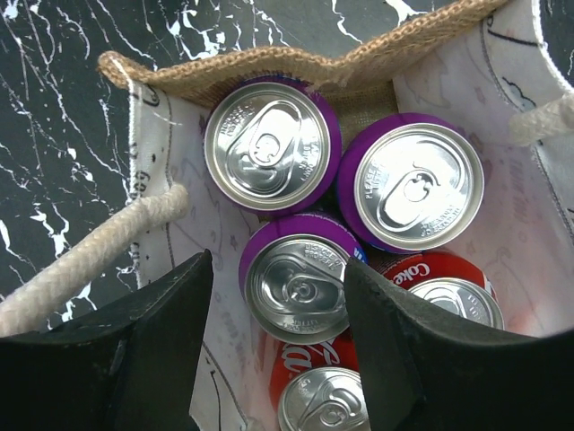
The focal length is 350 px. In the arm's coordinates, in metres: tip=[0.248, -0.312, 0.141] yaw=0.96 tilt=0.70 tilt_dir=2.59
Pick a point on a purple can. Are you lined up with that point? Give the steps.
Purple can: at (296, 258)
Going straight down, the gripper lands at: (277, 256)
Gap right in the image ≈ 0.009 m
Gap up in the image ≈ 0.000 m
Image right, in the arm's axes = (cos(yaw), sin(yaw)) = (cos(0.96), sin(0.96)) = (0.574, 0.819)
Image up, in the arm's axes = (-sin(yaw), cos(yaw)) = (-0.819, 0.574)
Move = gap right × image right + gap up × image up = 0.009 × (0.574, 0.819) + 0.000 × (-0.819, 0.574) = (0.005, 0.007) m
Target = tip + move = (0.248, -0.312) + (0.005, 0.007) = (0.253, -0.305) m
Distance to move = √(0.005² + 0.007²) = 0.009 m
Lined up (within 0.02 m)? 0.009 < 0.02, so yes
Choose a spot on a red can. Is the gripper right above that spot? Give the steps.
Red can: at (296, 358)
Going straight down, the gripper lands at: (277, 256)
Gap right in the image ≈ 0.009 m
Gap up in the image ≈ -0.055 m
Image right, in the arm's axes = (cos(yaw), sin(yaw)) = (cos(0.96), sin(0.96)) = (0.574, 0.819)
Image up, in the arm's axes = (-sin(yaw), cos(yaw)) = (-0.819, 0.574)
Move = gap right × image right + gap up × image up = 0.009 × (0.574, 0.819) + (-0.055) × (-0.819, 0.574) = (0.050, -0.024) m
Target = tip + move = (0.248, -0.312) + (0.050, -0.024) = (0.298, -0.336) m
Distance to move = √(0.050² + (-0.024)²) = 0.055 m
Lined up (within 0.02 m)? 0.055 ≥ 0.02, so no
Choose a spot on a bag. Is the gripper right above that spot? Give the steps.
Bag: at (453, 67)
Going straight down, the gripper lands at: (277, 256)
Gap right in the image ≈ 0.076 m
Gap up in the image ≈ 0.082 m
Image right, in the arm's axes = (cos(yaw), sin(yaw)) = (cos(0.96), sin(0.96)) = (0.574, 0.819)
Image up, in the arm's axes = (-sin(yaw), cos(yaw)) = (-0.819, 0.574)
Move = gap right × image right + gap up × image up = 0.076 × (0.574, 0.819) + 0.082 × (-0.819, 0.574) = (-0.024, 0.109) m
Target = tip + move = (0.248, -0.312) + (-0.024, 0.109) = (0.224, -0.203) m
Distance to move = √((-0.024)² + 0.109²) = 0.112 m
Lined up (within 0.02 m)? 0.112 ≥ 0.02, so no
